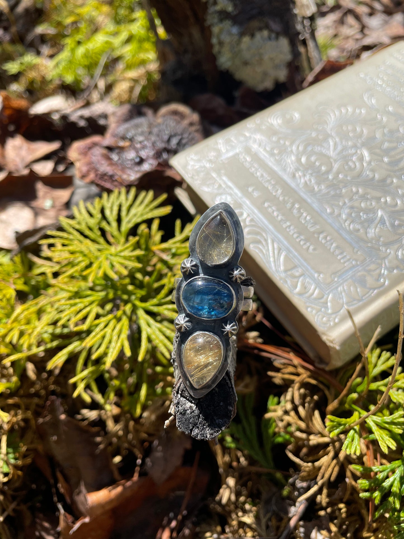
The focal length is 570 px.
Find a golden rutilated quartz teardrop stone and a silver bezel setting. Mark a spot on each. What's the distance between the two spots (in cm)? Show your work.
Golden rutilated quartz teardrop stone: at (202, 357), depth ≈ 13.4 cm
Silver bezel setting: at (221, 278), depth ≈ 14.0 cm
Gap across the image ≈ 1.9 cm
Depth gap = 14.0 - 13.4 = 0.6 cm
Total distance = √(gap across the image² + depth gap²) = √(1.9² + 0.6²) = 2.0 cm
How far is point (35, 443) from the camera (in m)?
0.185
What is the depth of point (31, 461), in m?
0.187
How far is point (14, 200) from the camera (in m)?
0.209
